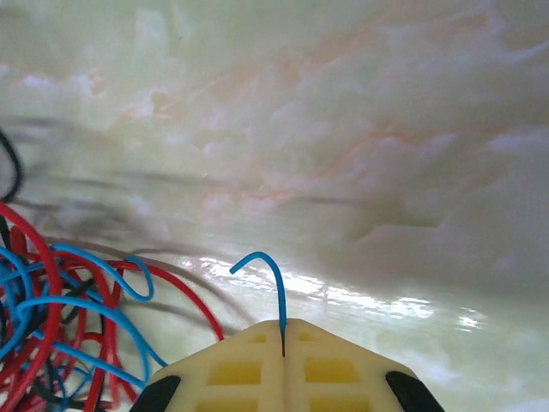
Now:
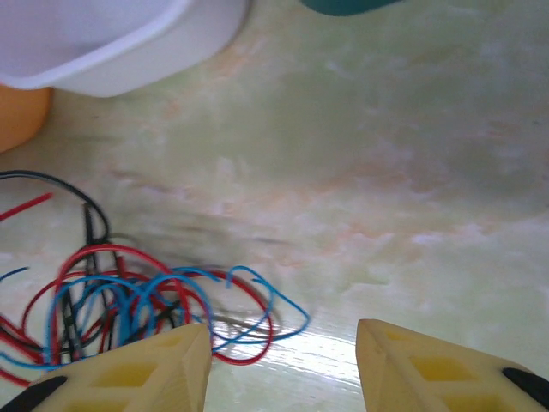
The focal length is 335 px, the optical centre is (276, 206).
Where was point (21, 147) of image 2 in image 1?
out of view
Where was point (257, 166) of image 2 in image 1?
[206, 22]
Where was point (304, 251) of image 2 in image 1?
[292, 171]
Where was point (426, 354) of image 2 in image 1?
on the gripper
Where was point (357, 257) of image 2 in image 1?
[384, 181]
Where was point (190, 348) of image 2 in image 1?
on the gripper
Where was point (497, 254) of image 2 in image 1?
out of view
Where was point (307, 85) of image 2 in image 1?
out of view
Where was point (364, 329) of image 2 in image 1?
on the gripper
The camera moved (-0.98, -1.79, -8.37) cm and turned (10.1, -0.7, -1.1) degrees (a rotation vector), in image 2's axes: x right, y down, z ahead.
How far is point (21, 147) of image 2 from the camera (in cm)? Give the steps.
In image 1: out of view, so can't triangulate
Estimated depth ≈ 26.4 cm
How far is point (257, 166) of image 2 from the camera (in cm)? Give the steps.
In image 1: (206, 22)
Lens distortion: small
Corrected for the turn = (206, 22) rotated by (-10.1, 0.7, 1.1) degrees = (218, 92)
Parallax in y = 92 - 166 = -74 px
Pixels from centre = 92 - 206 = -114 px
Depth = (focal length · move down - pixels from centre · move ahead) / parallax = (335 · (-1.79) - (-114) · (-8.37)) / (-74) = (-599.65 - 954.18) / (-74) = -1553.83 / (-74) = 21.0 cm
